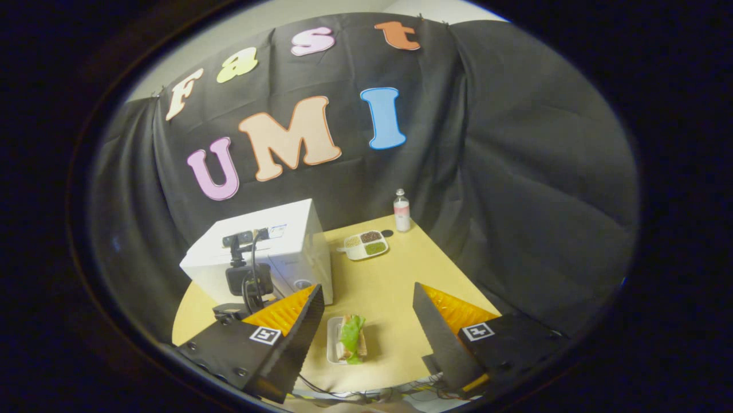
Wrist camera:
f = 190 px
If I'm looking through this camera, how far away is the white tray at column 333, row 348 (millimeters)?
The range from the camera to the white tray at column 333, row 348 is 313 mm.

Please report the distance between the lens and the round yellow wooden table at column 389, row 287. I need it in millimeters.
From the viewpoint of this photo, the round yellow wooden table at column 389, row 287 is 499 mm away.

Along the viewing direction, how far away is the white box-shaped microwave oven at column 269, row 252 (millimeters)?
Looking through the camera, the white box-shaped microwave oven at column 269, row 252 is about 347 mm away.

